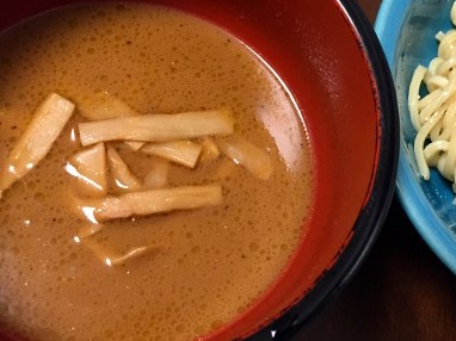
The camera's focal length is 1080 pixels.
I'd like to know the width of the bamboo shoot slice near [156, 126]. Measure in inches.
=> 0.3 inches
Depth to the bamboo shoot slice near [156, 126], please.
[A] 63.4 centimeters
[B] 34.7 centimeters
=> B
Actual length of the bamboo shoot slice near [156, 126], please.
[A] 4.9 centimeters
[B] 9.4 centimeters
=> A
